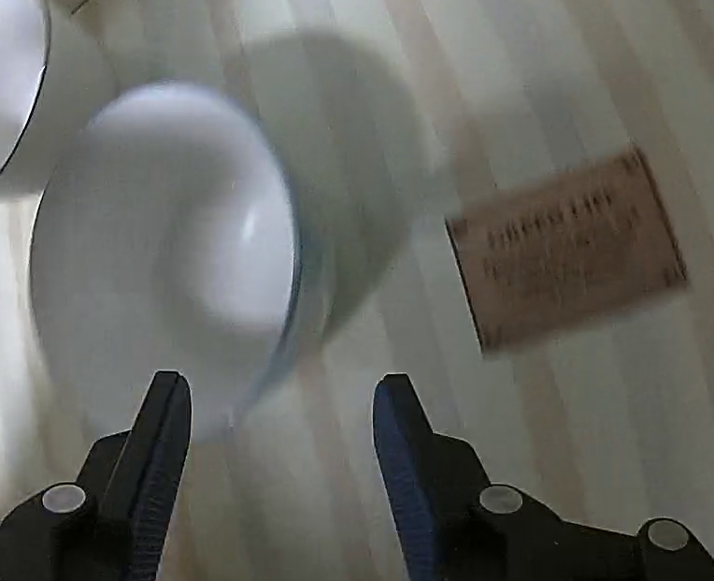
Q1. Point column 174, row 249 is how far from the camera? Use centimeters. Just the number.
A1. 23.4

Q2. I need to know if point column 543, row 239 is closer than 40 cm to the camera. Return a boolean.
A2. true

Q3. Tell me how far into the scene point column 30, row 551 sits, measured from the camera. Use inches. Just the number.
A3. 2.3

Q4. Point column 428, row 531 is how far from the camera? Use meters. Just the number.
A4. 0.077

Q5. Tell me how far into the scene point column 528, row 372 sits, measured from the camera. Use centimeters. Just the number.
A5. 19.9

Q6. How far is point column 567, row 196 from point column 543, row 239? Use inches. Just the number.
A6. 0.7

